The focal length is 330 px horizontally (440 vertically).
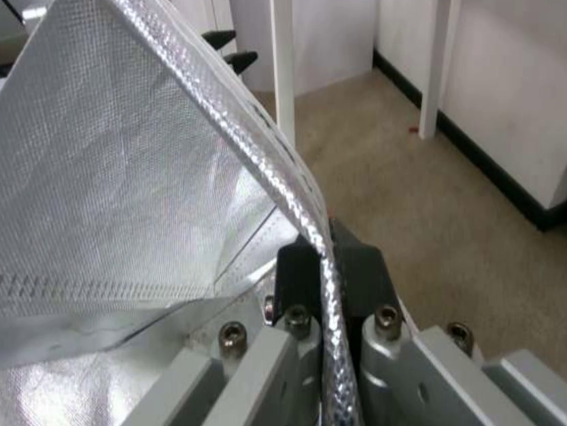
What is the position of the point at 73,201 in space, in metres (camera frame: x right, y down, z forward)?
(-0.130, -0.005, 0.206)

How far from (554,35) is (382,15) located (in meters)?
0.770

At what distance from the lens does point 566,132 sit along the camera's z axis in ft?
2.532

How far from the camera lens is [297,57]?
4.633 ft

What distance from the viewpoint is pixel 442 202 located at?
1002mm

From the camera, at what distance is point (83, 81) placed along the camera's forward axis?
7.40 inches

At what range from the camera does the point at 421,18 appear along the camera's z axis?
1.185m

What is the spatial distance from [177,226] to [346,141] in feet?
3.546

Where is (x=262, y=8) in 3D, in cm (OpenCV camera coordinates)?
(-8.4, -61.6, 133.4)

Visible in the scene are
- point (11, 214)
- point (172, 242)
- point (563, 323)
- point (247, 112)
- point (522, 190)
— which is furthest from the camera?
point (522, 190)

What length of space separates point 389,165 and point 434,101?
0.757 feet

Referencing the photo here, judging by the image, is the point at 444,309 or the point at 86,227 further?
the point at 444,309

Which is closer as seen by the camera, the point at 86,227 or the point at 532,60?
the point at 86,227

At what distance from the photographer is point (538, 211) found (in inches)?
34.99

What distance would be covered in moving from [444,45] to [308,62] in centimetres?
57.7

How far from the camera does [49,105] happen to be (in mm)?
185

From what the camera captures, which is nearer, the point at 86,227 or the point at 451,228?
the point at 86,227

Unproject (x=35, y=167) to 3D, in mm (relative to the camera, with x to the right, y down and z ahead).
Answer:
(-141, -19, 191)

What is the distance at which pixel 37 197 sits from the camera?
0.196 meters

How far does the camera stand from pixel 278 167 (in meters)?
0.111

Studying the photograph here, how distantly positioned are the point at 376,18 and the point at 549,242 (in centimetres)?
96.9

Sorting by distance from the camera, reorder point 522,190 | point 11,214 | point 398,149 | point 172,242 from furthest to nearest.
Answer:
point 398,149
point 522,190
point 172,242
point 11,214

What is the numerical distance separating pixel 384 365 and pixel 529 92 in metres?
1.016
